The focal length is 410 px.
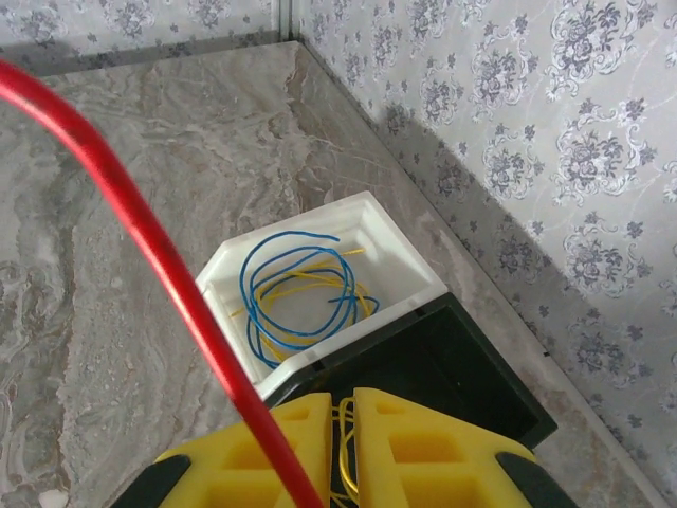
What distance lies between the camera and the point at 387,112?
0.540 meters

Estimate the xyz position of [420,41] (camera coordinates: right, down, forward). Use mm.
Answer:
(87, -230, 443)

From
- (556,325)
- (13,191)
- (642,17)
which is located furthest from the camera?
(13,191)

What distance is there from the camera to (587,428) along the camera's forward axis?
0.361 metres

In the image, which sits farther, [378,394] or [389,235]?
[389,235]

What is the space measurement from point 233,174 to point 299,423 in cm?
44.5

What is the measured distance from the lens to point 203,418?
32.9 centimetres

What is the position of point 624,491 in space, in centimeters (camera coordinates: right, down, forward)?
(23.3, 19.4, 33.4)

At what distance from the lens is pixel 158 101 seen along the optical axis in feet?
1.790

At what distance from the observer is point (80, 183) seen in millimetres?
451

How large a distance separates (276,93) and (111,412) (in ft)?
1.469

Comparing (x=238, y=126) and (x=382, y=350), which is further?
(x=238, y=126)

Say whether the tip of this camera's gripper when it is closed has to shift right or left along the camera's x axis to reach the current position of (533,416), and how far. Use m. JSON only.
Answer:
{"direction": "right", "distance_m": 0.132}

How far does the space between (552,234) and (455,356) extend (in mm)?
144

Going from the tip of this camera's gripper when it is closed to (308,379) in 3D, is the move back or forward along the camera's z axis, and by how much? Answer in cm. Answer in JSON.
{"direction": "forward", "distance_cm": 18.4}

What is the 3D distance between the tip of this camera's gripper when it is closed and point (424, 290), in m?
0.246

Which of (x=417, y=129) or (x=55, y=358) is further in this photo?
(x=417, y=129)

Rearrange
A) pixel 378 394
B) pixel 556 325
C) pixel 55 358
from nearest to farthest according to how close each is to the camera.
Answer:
pixel 378 394
pixel 55 358
pixel 556 325

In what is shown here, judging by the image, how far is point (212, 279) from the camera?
346mm

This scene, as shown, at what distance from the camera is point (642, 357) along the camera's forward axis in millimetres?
330

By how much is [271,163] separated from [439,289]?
275mm

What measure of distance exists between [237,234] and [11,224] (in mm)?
223

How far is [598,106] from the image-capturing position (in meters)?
0.299

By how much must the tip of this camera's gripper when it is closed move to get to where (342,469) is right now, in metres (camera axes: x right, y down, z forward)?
(0.001, 0.115, 0.194)

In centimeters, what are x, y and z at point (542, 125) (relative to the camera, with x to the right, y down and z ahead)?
(17.0, -10.9, 34.5)

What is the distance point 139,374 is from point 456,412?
0.269 meters

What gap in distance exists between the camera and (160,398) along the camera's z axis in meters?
0.333
